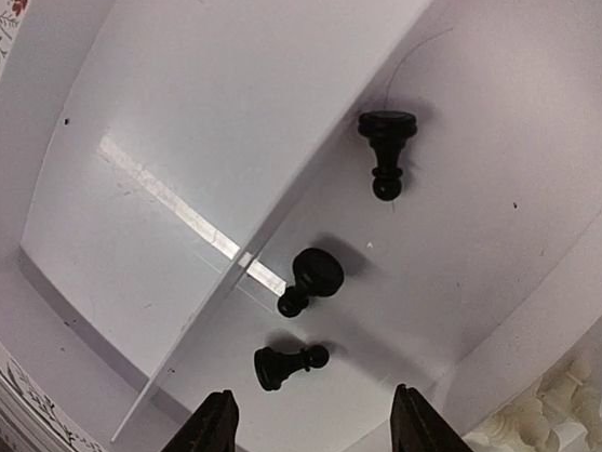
Of the point at <590, 348> and the point at <337, 423>, the camera is farther from the point at <337, 423>.
Ranking the tray at <176, 124> and the point at <401, 436> by depth, the farther comes out as the tray at <176, 124>.
The distance from the camera to the point at <550, 43> is 8.1 cm.
The real-world distance between the tray at <176, 124> and the point at <262, 176> is approximately 3.5 cm.
The Euclidean distance from the point at <590, 348> to the point at <553, 345> measures 3.9 cm.
